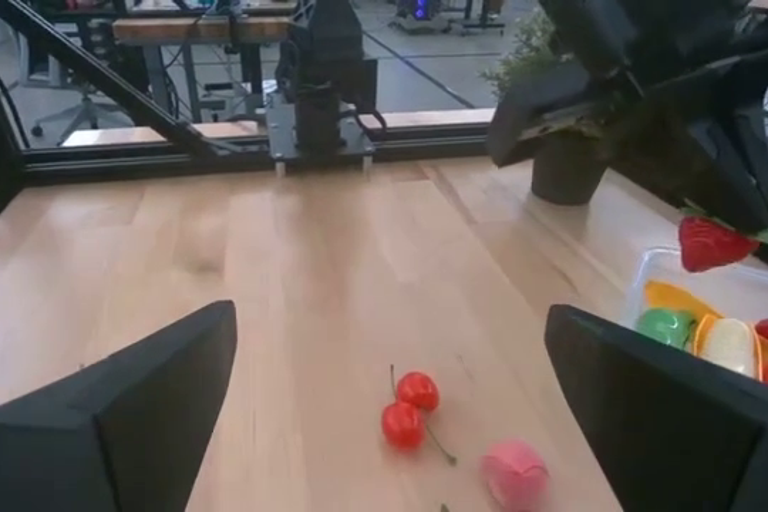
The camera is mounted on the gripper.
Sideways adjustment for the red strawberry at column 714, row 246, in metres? 0.165 m right, roughly.
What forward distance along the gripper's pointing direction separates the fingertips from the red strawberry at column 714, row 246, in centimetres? 11.1 cm more.
